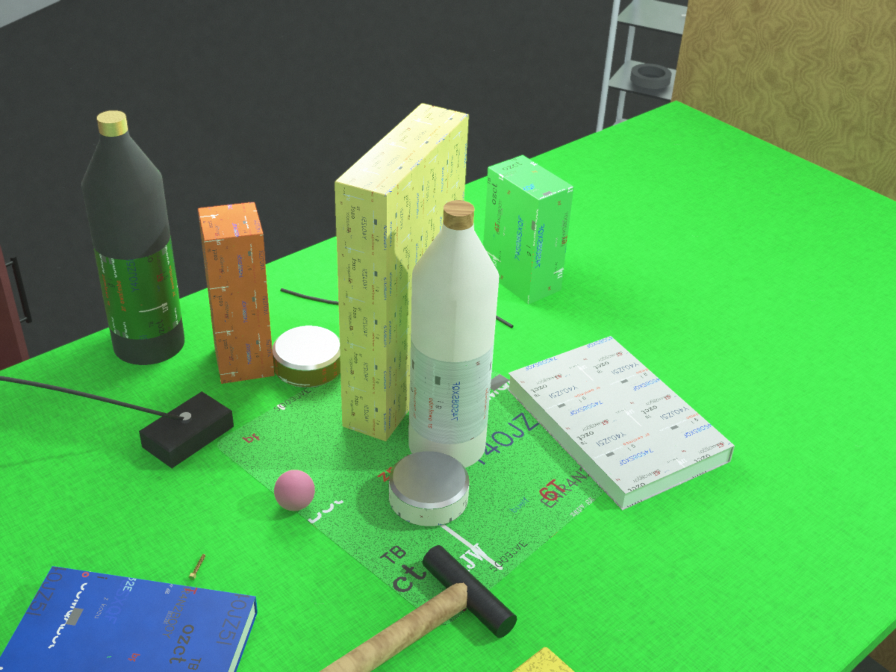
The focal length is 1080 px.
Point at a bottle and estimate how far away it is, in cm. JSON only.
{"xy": [452, 340], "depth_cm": 108.5}
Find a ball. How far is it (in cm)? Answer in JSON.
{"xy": [294, 490], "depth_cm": 111.4}
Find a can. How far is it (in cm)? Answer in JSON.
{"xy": [307, 356], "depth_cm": 129.1}
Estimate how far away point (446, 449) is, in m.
1.178
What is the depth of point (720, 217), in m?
1.651
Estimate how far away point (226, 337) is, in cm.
126.0
